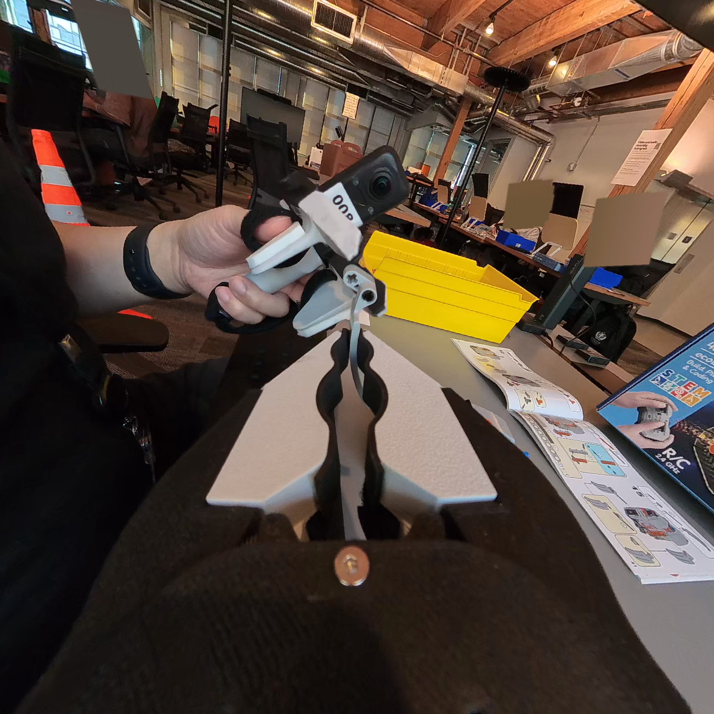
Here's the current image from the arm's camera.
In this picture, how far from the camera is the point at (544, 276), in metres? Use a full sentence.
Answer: The point at (544, 276) appears at a camera distance of 2.268 m.
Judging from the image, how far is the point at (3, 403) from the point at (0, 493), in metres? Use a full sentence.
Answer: Going straight from the point at (3, 403) to the point at (0, 493) covers 0.038 m.
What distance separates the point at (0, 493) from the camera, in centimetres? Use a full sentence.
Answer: The point at (0, 493) lies at roughly 12.6 cm from the camera.
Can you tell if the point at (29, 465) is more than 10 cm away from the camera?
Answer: yes
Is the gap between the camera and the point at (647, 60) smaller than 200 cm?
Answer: no
